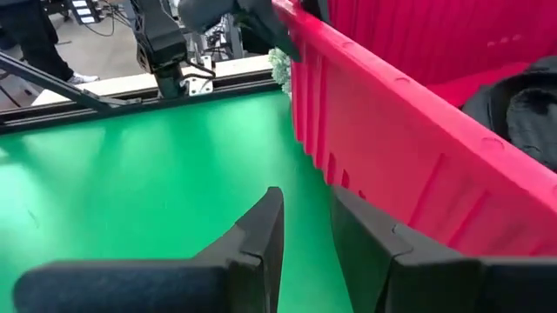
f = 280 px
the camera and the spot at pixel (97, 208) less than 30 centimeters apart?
no
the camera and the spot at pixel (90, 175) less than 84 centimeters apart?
yes
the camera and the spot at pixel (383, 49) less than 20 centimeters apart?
no
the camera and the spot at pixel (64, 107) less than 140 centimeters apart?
yes
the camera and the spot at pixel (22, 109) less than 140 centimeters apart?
yes
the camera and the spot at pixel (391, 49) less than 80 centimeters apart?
yes
